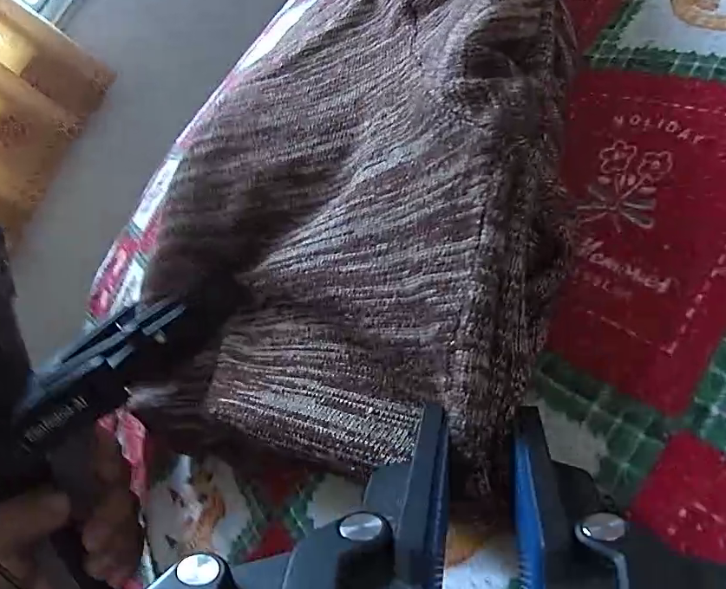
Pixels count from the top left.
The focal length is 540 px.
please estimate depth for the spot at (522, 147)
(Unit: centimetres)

around 12 centimetres

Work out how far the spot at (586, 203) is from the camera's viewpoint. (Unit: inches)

around 6 inches

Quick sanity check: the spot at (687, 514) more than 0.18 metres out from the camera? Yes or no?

no

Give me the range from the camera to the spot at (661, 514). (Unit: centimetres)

around 9 centimetres

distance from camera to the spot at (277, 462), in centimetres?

around 19 centimetres

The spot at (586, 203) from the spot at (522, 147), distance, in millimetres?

around 32 millimetres

